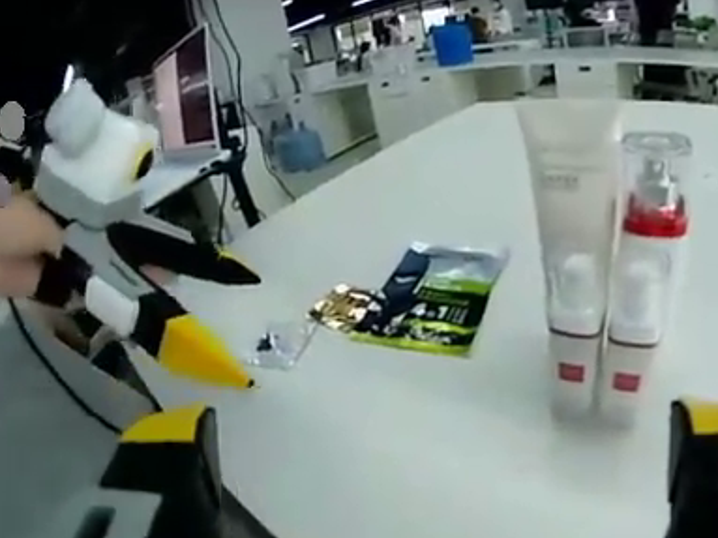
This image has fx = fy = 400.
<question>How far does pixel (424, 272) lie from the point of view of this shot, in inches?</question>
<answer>The camera is 16.1 inches from pixel (424, 272).</answer>
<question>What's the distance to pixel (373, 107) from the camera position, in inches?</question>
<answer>The depth is 119.3 inches.</answer>
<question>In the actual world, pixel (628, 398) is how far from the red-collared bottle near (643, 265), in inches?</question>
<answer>I'd say 3.2 inches.</answer>
